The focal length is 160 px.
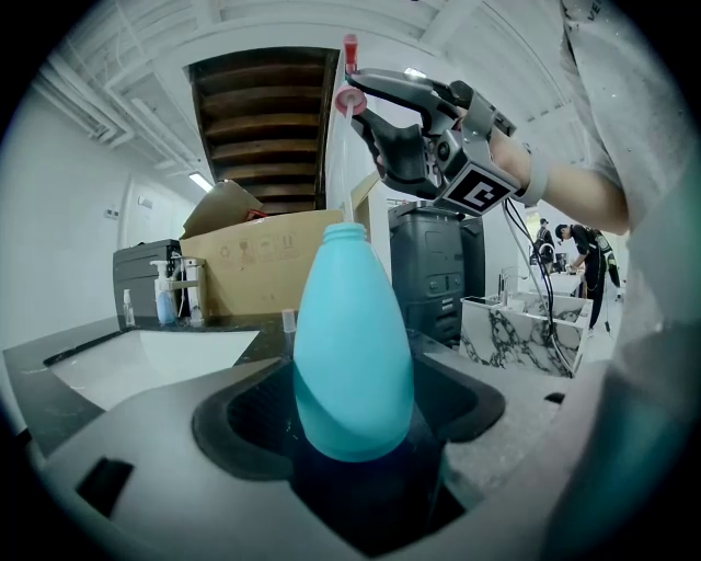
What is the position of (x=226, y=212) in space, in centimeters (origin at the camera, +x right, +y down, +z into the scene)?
(-46.4, -24.1, 49.4)

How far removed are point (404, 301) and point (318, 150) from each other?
167.3cm

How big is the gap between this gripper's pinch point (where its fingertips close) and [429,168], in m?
0.185

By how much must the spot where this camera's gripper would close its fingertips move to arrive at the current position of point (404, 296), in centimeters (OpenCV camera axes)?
(30.0, 5.8, 85.3)

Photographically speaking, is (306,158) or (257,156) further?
(306,158)

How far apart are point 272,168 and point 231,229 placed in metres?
1.718

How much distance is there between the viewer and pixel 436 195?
150 mm

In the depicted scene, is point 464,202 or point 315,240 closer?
point 464,202

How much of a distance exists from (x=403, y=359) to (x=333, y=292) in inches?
1.89

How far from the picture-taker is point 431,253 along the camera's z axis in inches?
35.95

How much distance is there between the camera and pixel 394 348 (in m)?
0.073

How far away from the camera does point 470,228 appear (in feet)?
3.712

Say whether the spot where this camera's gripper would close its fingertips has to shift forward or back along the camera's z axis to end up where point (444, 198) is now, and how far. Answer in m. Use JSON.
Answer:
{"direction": "forward", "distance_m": 0.037}

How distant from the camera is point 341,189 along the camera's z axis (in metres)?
1.274

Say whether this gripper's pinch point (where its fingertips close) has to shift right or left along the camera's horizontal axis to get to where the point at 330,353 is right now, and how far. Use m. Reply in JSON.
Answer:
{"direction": "left", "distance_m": 0.018}

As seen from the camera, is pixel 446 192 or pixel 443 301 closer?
pixel 446 192

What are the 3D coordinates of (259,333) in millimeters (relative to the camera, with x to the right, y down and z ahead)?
(-189, 112, 296)

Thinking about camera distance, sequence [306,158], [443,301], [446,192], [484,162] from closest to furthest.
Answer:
[484,162] → [446,192] → [443,301] → [306,158]

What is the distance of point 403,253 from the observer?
95.0 centimetres

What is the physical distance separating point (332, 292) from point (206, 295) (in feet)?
1.695

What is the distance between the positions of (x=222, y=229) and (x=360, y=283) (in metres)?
0.483

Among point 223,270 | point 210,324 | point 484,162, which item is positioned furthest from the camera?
point 223,270

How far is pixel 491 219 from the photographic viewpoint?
0.917 m

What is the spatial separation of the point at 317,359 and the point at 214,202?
58.6cm

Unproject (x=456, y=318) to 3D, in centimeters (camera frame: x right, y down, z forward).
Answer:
(68.6, 27.1, 98.5)

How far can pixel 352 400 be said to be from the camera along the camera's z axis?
0.064 metres

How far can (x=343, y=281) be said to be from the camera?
0.247 ft
